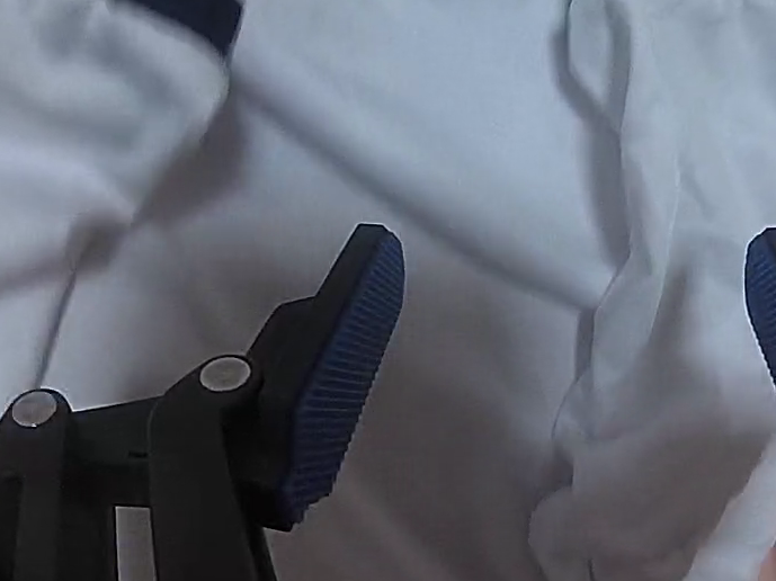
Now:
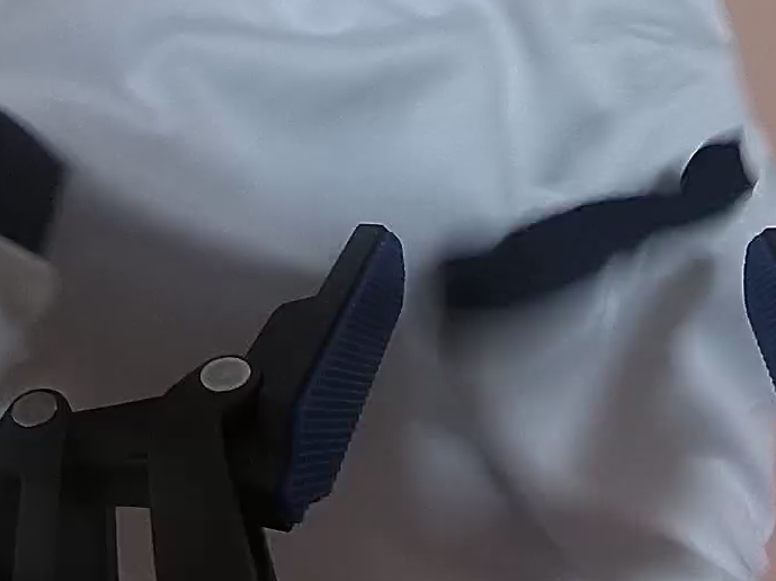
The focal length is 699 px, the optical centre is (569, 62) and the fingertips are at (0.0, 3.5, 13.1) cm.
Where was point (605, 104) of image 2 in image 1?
out of view
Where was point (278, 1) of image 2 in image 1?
out of view
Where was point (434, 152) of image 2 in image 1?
[553, 19]
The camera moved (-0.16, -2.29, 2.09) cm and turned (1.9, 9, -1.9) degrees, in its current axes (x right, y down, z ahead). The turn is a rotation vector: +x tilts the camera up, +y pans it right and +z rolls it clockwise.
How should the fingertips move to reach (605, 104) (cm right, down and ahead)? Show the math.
In image 1: out of view, so can't triangulate
Depth ≈ 16.9 cm
Right of the camera = (x - centre x) × depth / focal length = (605 - 569) × 16.9 / 699 = 0.9 cm
Down from the camera = (y - centre y) × depth / focal length = (104 - 62) × 16.9 / 699 = 1.0 cm
Offset = (right, down, depth) - fingertips = (0.9, 1.0, 16.9) - (0.0, 3.5, 13.1) = (0.9, -2.5, 3.8) cm
Is that point where the fingertips would close? no
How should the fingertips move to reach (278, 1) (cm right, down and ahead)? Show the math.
In image 1: out of view, so can't triangulate
Depth ≈ 12.8 cm
Right of the camera ≈ -5.7 cm
Down from the camera ≈ -1.2 cm
Offset = (right, down, depth) - fingertips = (-5.7, -1.2, 12.8) - (0.0, 3.5, 13.1) = (-5.7, -4.7, -0.3) cm
Is that point where the fingertips would close? no
